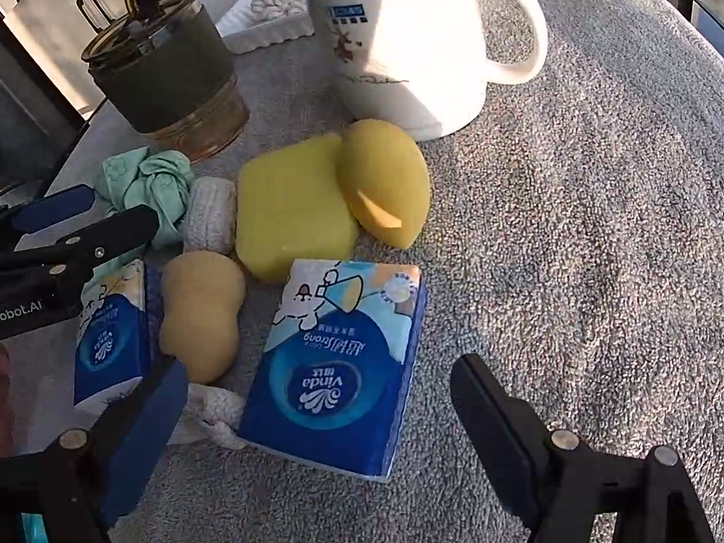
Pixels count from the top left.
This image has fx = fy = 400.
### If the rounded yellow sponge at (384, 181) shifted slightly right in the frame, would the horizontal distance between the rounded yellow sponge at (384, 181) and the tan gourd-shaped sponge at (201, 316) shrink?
No

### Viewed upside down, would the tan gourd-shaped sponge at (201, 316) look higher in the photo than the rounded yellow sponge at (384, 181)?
Yes

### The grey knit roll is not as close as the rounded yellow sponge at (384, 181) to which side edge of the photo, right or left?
Right

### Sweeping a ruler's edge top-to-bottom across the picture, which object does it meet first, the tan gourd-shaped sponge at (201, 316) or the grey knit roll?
The grey knit roll

